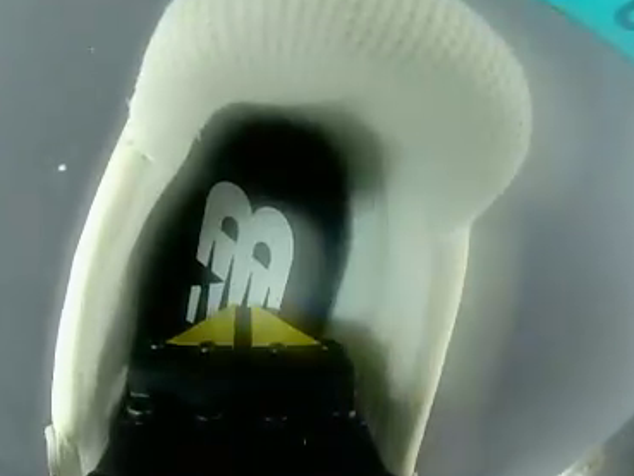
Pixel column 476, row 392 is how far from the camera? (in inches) Approximately 7.1 in.
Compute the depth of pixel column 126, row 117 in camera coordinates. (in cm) The camera is 12.1 cm from pixel column 126, row 117.
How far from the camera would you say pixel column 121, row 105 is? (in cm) It's roughly 12.0 cm from the lens.
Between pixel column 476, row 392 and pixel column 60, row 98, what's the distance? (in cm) Somewhere around 25.4 cm.
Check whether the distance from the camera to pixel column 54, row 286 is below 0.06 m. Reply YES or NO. NO
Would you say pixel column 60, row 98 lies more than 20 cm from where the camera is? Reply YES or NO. NO
